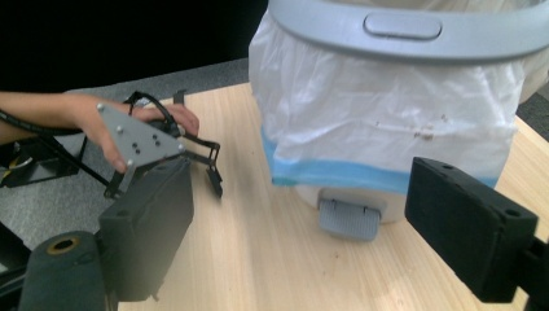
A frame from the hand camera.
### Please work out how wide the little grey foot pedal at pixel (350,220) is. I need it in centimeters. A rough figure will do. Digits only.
4

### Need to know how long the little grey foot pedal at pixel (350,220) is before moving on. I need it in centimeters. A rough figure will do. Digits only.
6

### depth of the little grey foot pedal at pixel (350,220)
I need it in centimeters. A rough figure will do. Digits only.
32

